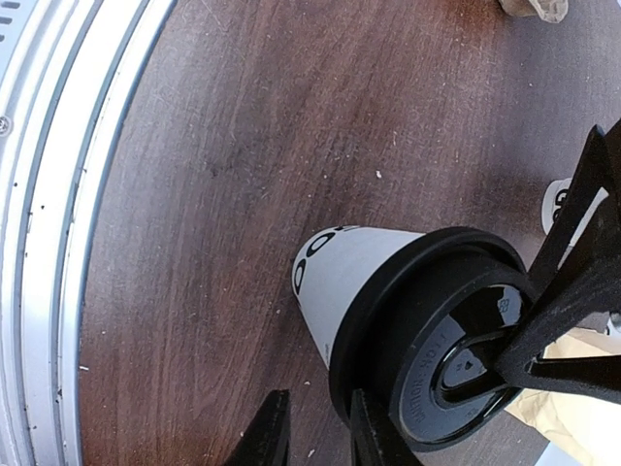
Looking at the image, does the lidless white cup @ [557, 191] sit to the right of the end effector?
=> Yes
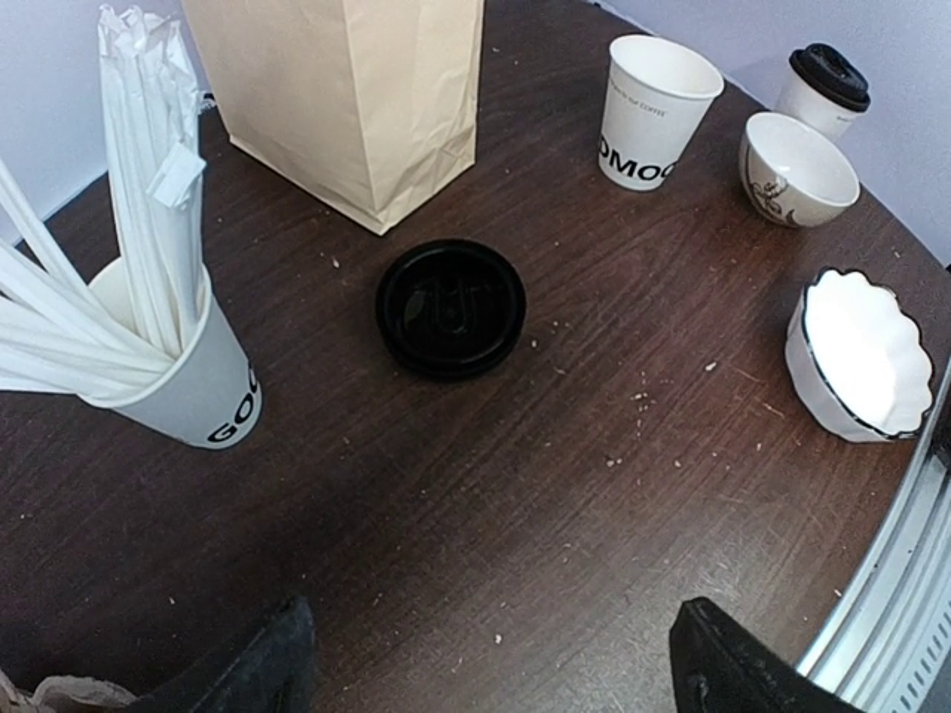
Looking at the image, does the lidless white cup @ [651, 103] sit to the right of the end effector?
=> Yes
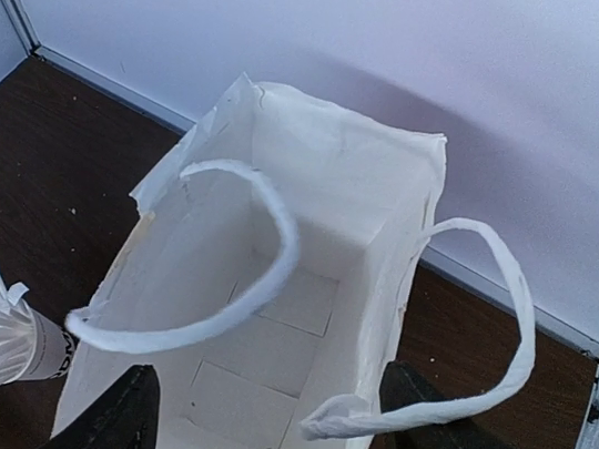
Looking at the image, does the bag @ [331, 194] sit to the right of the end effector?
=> Yes
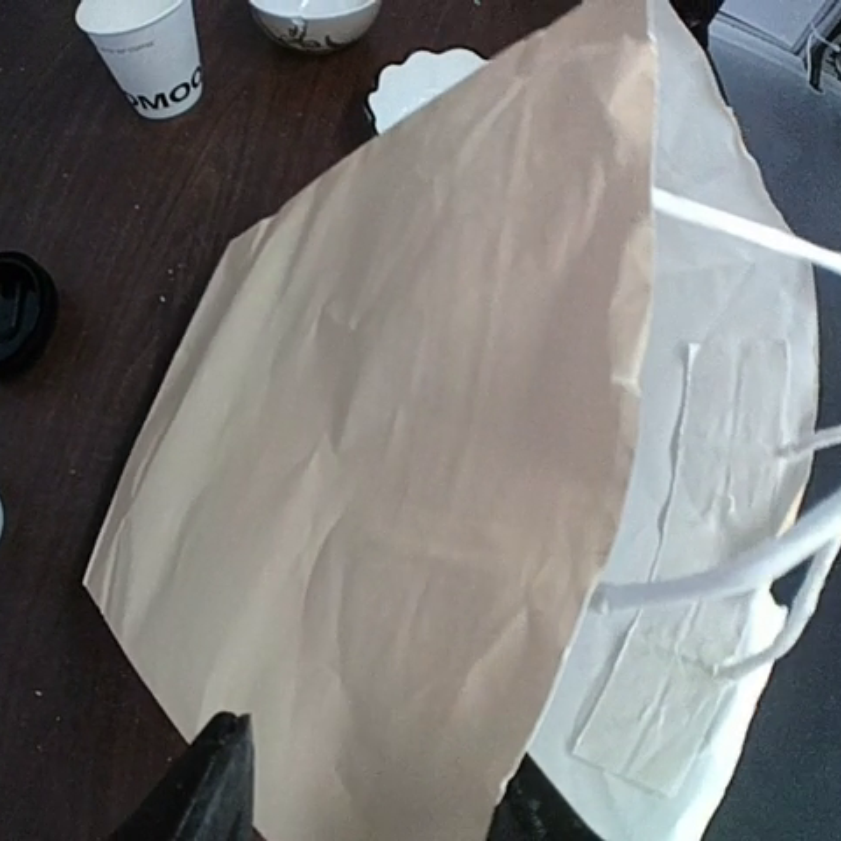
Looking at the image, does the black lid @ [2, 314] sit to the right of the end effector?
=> No
